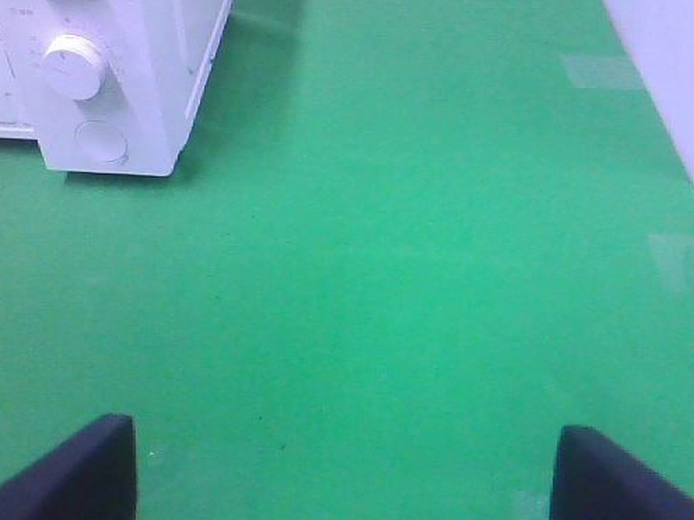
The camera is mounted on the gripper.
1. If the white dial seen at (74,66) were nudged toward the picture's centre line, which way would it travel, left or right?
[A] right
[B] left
[A]
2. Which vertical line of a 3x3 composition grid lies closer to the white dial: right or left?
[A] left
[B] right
[A]
